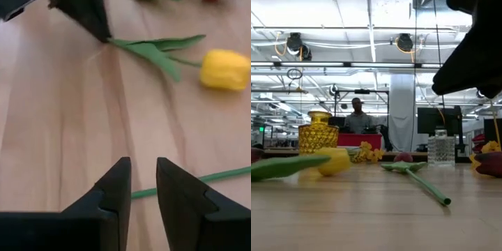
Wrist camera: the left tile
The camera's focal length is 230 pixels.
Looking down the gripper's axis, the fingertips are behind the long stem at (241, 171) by 63 millimetres.
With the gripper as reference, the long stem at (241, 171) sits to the right.
